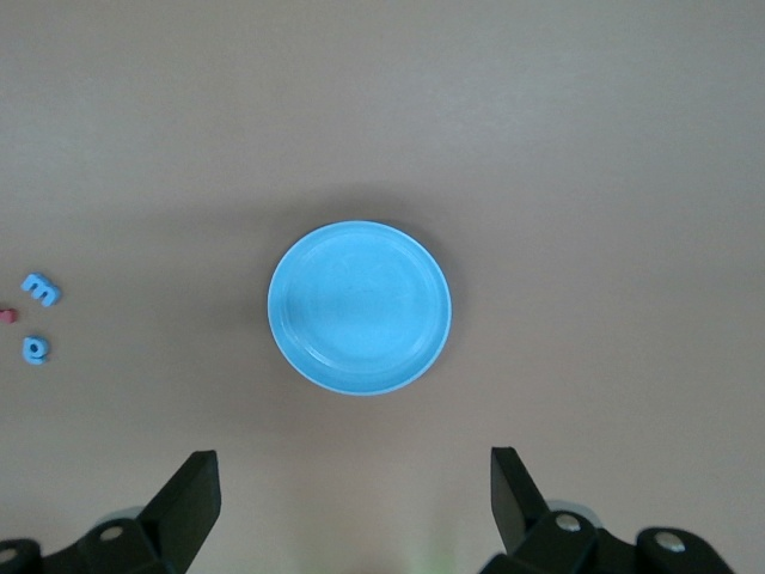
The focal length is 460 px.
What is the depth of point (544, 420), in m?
0.551
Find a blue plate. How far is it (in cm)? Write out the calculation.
Position in the image: (360, 306)
Endpoints: (268, 308), (451, 308)
Size in pixels = 451 - 268 = 183 px
True size ~ 19.6 cm
Depth = focal length * true size / size in pixels = 460 * 19.6 / 183 = 49.3 cm
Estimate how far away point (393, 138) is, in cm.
46.7
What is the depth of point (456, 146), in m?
0.467
